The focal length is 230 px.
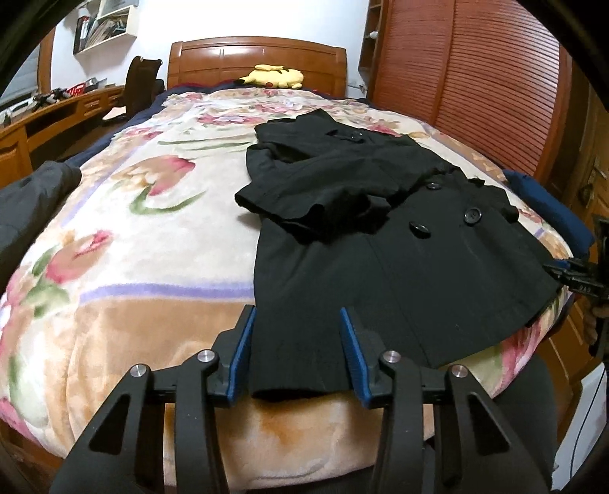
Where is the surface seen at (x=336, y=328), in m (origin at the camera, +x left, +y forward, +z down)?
(-0.020, 0.118, 0.037)

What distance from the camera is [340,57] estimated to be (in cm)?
136.4

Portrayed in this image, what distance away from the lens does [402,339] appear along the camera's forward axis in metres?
0.11

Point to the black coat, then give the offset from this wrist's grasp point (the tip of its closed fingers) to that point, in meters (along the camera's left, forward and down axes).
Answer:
(400, 258), offset (-0.077, 0.035, -0.034)

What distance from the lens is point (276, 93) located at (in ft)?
3.93

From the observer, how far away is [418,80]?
36.54 inches

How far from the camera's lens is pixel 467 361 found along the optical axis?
0.380 ft

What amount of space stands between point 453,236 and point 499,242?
0.05 metres

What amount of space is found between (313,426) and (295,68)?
6.359ft

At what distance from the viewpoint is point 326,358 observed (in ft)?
0.34

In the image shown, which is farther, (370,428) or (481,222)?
(481,222)

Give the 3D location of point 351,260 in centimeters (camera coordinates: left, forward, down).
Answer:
(-3.7, 16.0, 0.2)

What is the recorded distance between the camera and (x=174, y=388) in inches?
2.40

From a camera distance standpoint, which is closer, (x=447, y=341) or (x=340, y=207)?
(x=447, y=341)

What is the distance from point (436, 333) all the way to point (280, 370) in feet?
0.30

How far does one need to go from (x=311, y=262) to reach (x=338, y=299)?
0.106ft

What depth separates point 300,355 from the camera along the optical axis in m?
0.10

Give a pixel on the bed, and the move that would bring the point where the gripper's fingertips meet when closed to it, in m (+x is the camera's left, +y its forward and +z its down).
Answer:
(152, 274), offset (0.104, 0.015, -0.023)

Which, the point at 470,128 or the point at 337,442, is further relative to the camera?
the point at 470,128
